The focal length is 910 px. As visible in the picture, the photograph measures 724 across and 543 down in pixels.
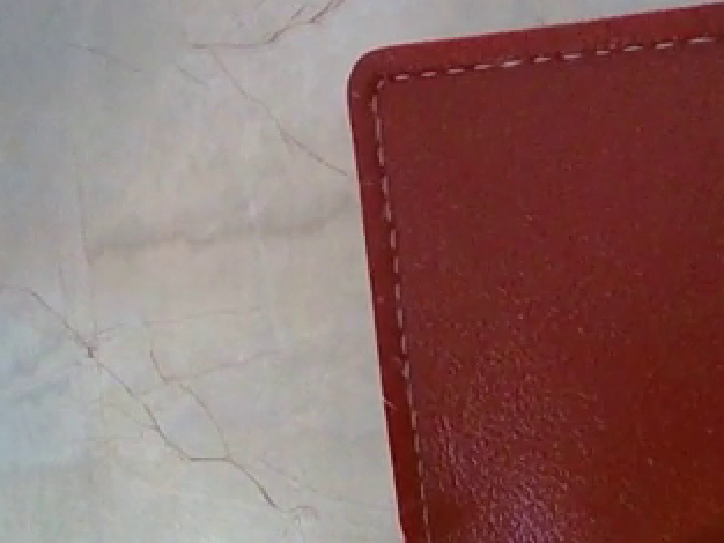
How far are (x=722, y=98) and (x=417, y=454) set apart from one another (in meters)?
0.053

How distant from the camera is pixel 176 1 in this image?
0.145m

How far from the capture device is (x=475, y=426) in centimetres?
10.2

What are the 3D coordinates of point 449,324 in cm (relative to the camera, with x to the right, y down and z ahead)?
(1.0, 0.6, 10.3)

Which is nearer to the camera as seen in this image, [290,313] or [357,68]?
[357,68]

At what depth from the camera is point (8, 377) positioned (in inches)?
7.43

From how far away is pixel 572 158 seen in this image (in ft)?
0.300

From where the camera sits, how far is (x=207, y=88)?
0.141 m

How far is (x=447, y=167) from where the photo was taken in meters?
0.100

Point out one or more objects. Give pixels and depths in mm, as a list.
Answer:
- card holder [681,317]: 87 mm

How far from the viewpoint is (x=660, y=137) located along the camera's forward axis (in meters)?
0.086

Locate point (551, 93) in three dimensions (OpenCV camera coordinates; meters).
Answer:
(0.019, -0.018, 0.092)

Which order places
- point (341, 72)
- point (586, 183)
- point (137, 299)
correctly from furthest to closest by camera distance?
point (137, 299) → point (341, 72) → point (586, 183)

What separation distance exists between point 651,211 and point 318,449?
62 millimetres

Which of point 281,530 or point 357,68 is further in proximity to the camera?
point 281,530

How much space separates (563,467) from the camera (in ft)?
0.315

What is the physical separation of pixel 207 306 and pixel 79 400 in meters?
0.043

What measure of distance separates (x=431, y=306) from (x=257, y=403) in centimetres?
4.3
